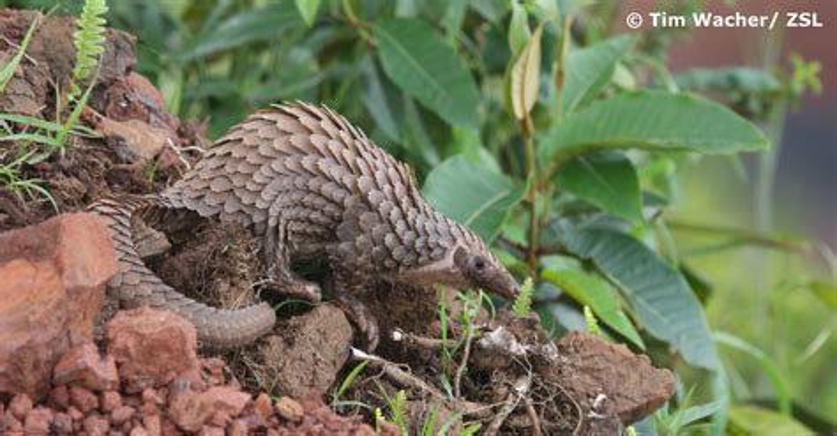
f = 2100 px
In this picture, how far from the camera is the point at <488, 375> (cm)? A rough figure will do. about 220 cm
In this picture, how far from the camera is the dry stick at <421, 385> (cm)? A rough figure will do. about 214 cm
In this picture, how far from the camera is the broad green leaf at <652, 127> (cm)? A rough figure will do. about 280 cm
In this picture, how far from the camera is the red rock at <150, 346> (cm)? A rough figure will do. about 194 cm
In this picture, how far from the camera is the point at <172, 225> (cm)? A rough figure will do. about 219 cm
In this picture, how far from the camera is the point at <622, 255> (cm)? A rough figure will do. about 293 cm
